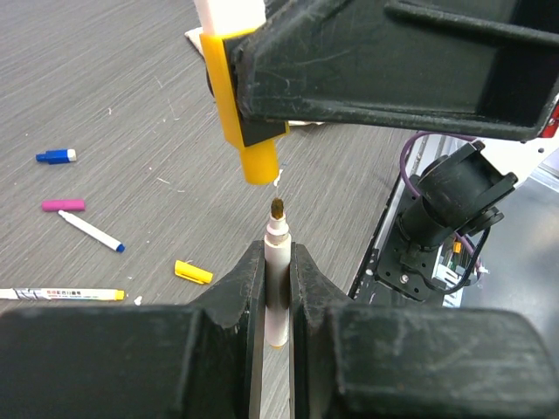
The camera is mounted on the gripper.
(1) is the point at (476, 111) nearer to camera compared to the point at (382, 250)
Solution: Yep.
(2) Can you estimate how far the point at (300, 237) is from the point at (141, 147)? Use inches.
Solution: 9.4 in.
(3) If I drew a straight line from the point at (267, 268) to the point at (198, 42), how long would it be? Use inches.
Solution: 22.0 in.
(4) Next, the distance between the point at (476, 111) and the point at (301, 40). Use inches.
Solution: 2.4 in.
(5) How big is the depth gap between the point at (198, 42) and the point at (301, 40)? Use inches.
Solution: 20.0 in.
